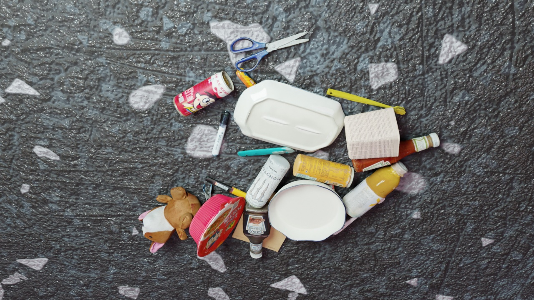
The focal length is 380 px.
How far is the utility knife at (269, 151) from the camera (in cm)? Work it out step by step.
Edge pixels: (237, 154), (293, 149)
True size across the line of sight ≈ 14.0 cm
Size in the image = sqrt((293 - 237)^2 + (154 - 149)^2) = 56 px
Depth = focal length * true size / size in the image = 380 * 14.0 / 56 = 95.0 cm
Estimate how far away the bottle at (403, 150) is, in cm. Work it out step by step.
Edge pixels: (353, 169), (438, 136)
True size across the line of sight ≈ 22.0 cm
Size in the image = sqrt((438 - 353)^2 + (169 - 136)^2) = 91 px
Depth = focal length * true size / size in the image = 380 * 22.0 / 91 = 91.9 cm
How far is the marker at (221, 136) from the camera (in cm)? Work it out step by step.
Edge pixels: (226, 111), (214, 156)
True size across the line of sight ≈ 11.6 cm
Size in the image = sqrt((226 - 214)^2 + (156 - 111)^2) = 47 px
Depth = focal length * true size / size in the image = 380 * 11.6 / 47 = 93.8 cm
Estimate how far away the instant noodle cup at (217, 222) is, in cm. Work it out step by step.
Edge pixels: (242, 197), (197, 255)
True size across the line of sight ≈ 19.6 cm
Size in the image = sqrt((242 - 197)^2 + (255 - 197)^2) = 73 px
Depth = focal length * true size / size in the image = 380 * 19.6 / 73 = 102.0 cm
